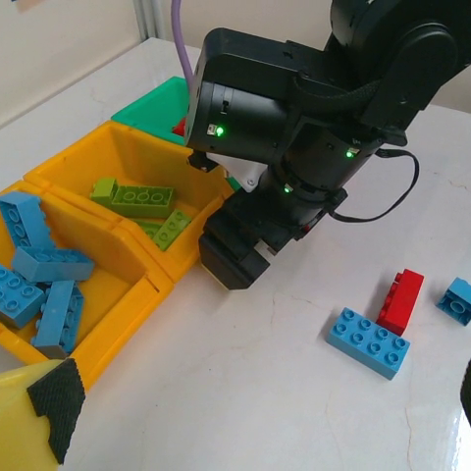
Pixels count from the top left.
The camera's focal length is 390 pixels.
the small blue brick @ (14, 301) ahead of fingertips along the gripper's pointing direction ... 19 cm
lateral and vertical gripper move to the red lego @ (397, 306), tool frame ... Right: 12 cm, down: 13 cm
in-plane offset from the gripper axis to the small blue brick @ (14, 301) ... Left: 21 cm, down: 12 cm
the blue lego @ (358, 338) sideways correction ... Right: 8 cm
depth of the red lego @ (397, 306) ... 34 cm
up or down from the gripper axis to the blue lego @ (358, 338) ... Down
